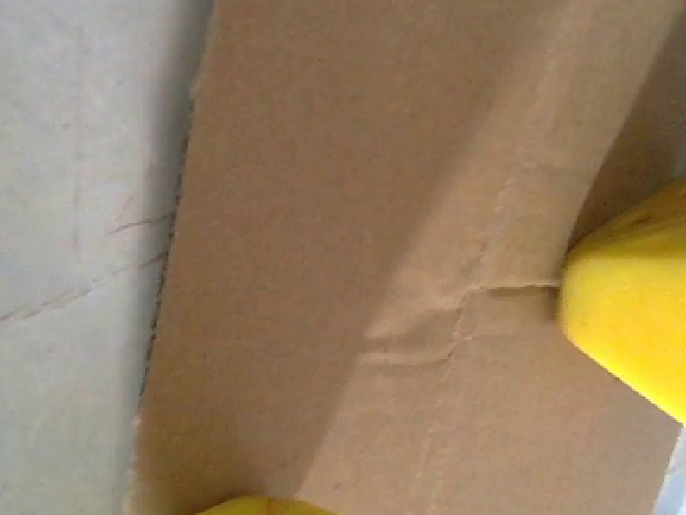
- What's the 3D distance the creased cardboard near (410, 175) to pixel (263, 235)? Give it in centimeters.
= 2.5
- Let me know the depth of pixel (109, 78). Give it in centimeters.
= 6.8
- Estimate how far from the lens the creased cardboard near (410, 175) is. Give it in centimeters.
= 9.7
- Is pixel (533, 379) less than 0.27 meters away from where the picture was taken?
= yes
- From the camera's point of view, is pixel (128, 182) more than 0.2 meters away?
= no
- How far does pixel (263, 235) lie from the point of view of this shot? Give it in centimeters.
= 8.4
